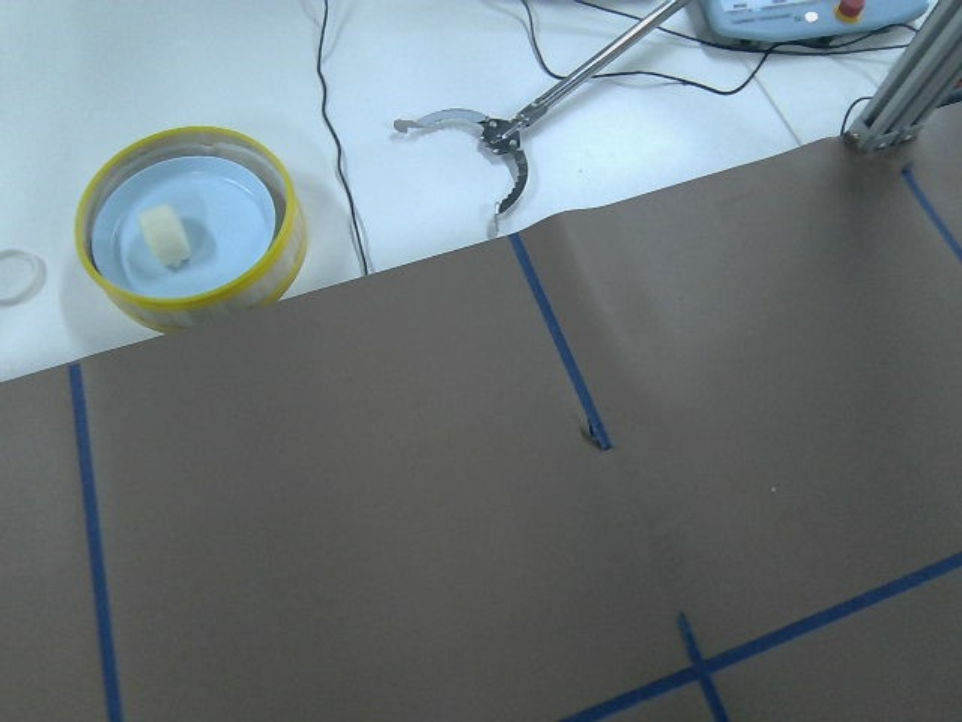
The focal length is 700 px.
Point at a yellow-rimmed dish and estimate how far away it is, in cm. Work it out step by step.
Position in the image: (188, 226)
Endpoints: (79, 254), (296, 195)
Size in the image = sqrt((296 - 79)^2 + (254 - 195)^2) = 225 px
Actual size: about 18.5 cm
Distance from the camera = focal length * actual size / size in the image = 700 * 18.5 / 225 = 57.6 cm
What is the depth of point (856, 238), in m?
0.641
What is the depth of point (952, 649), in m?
0.510
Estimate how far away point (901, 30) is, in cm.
80.1
